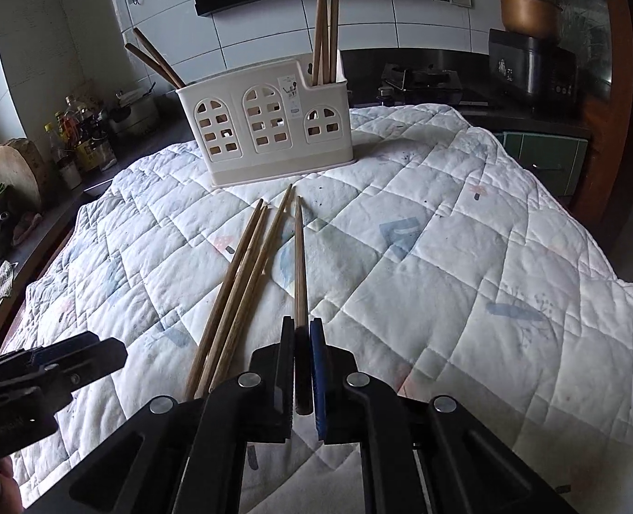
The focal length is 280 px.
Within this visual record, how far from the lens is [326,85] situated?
0.891 feet

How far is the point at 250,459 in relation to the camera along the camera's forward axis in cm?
12.5

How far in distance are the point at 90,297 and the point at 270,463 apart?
26.2 cm

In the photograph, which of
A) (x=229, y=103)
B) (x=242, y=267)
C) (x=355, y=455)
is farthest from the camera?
(x=229, y=103)

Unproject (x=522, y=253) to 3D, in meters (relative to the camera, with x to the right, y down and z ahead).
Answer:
(0.182, -0.003, 0.200)

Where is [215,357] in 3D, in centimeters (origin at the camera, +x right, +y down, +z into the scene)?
(-6.6, 6.7, 17.1)

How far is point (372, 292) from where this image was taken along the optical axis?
0.201 metres

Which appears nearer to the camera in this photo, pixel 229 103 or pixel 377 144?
pixel 229 103

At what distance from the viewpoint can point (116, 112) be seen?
68.1cm

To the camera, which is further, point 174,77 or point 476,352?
point 174,77

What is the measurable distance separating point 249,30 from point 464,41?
0.848 m

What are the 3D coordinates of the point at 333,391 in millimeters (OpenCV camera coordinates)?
(6, 40, 78)

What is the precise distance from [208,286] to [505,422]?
9.51 inches

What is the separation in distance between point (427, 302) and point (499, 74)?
0.908 metres

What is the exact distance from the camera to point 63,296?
24.8 cm

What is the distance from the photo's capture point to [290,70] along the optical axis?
0.252 metres

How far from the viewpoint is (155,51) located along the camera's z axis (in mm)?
217

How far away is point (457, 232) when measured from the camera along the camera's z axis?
0.759 feet

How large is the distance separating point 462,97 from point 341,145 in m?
0.576

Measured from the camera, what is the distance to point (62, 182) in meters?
0.633

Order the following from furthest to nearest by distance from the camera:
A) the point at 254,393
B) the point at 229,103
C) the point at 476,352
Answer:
1. the point at 229,103
2. the point at 476,352
3. the point at 254,393

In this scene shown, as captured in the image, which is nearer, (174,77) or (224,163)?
(174,77)
